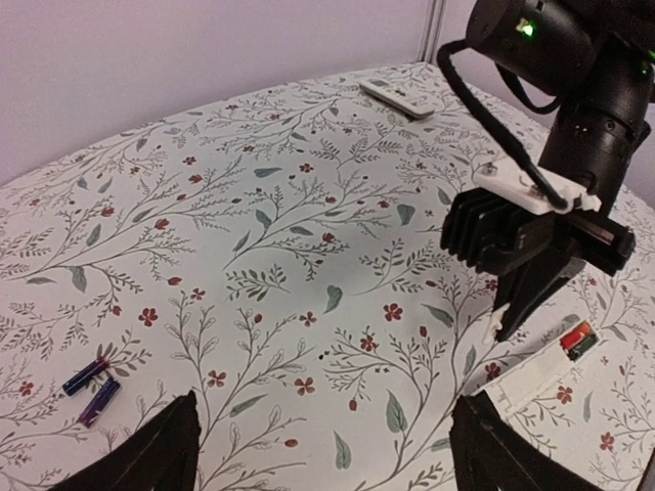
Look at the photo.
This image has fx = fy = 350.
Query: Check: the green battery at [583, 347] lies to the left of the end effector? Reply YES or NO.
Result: NO
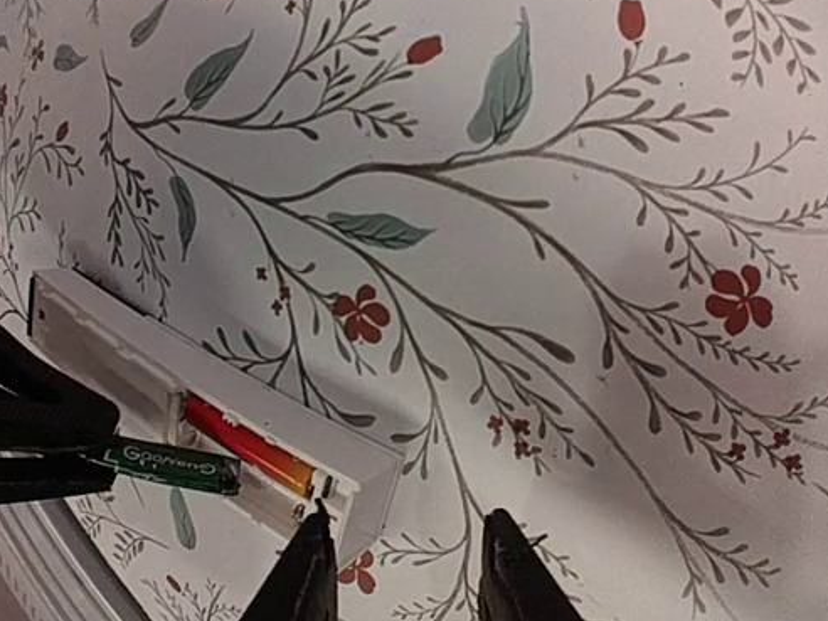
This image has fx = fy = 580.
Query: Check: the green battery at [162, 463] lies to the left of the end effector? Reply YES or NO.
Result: YES
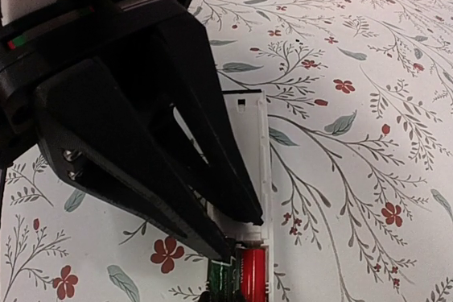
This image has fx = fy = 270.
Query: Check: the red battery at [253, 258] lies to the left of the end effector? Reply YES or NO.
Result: NO
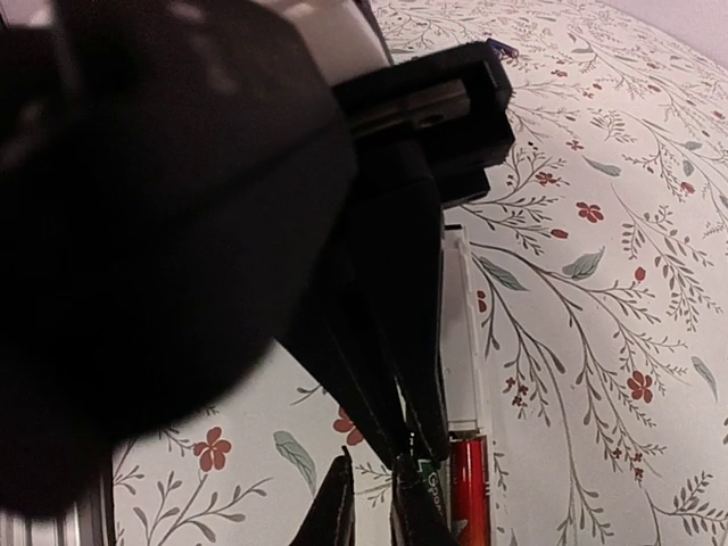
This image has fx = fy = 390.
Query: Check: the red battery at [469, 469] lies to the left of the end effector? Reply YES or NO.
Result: NO
